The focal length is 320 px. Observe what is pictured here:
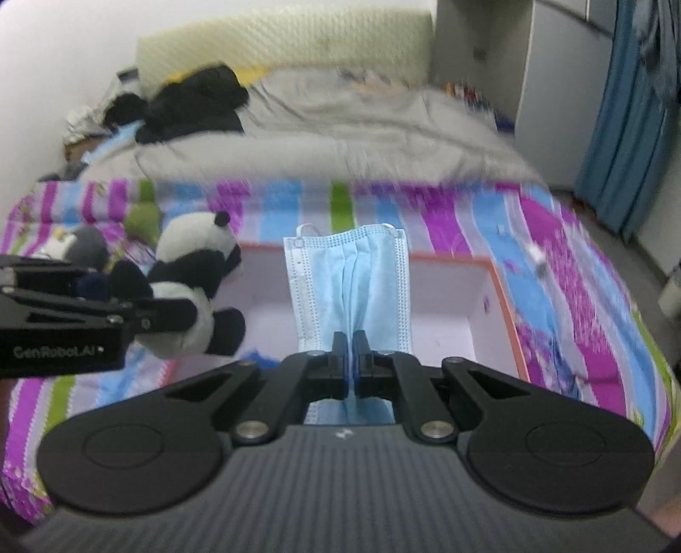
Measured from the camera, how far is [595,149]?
5.102 ft

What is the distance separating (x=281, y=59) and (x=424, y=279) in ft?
5.739

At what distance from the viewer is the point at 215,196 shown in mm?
647

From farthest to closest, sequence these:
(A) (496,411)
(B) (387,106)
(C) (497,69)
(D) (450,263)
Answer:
(C) (497,69)
(B) (387,106)
(D) (450,263)
(A) (496,411)

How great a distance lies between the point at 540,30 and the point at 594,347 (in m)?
1.718

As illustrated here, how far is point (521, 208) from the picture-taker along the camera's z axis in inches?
24.15

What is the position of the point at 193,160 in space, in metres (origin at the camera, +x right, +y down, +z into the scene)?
(-0.372, -0.259, 0.685)

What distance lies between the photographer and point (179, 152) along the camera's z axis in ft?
2.421

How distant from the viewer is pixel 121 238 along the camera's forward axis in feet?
1.936

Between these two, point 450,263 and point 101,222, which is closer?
point 450,263

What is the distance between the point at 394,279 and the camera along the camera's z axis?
19.5 centimetres

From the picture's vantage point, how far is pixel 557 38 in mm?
1110

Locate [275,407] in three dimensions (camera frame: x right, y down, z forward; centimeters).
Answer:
(-1.7, 3.5, 7.1)

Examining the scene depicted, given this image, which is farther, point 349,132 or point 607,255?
point 607,255

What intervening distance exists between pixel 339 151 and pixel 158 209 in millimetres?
440

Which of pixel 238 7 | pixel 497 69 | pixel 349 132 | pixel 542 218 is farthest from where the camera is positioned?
pixel 497 69

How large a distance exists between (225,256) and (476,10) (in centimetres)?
220.4

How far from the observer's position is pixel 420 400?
7.4 centimetres

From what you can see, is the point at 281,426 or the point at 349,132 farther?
the point at 349,132

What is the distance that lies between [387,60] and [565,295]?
67.69 inches

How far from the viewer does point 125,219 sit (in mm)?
602

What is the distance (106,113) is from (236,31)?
0.932 meters

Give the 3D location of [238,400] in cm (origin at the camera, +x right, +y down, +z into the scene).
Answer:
(-2.9, 3.7, 7.7)
